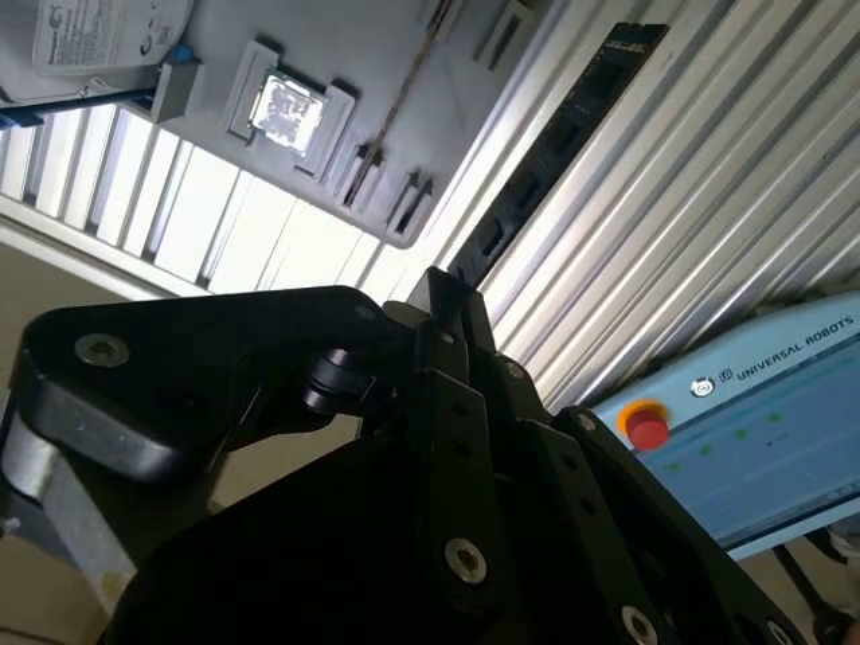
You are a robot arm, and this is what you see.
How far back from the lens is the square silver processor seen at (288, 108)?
Approximately 30.1 cm.
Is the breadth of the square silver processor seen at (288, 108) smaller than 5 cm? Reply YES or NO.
YES
